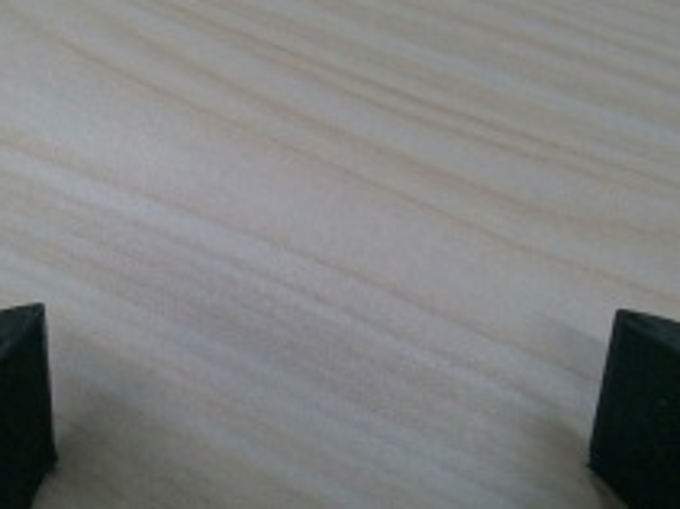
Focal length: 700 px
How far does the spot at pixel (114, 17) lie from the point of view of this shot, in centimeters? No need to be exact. 15
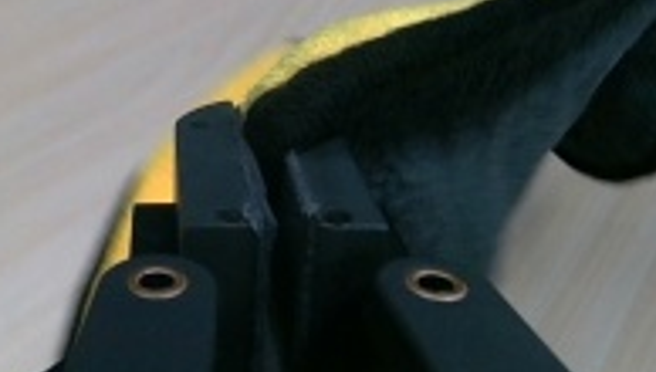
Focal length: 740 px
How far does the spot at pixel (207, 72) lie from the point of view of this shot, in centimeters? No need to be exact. 43
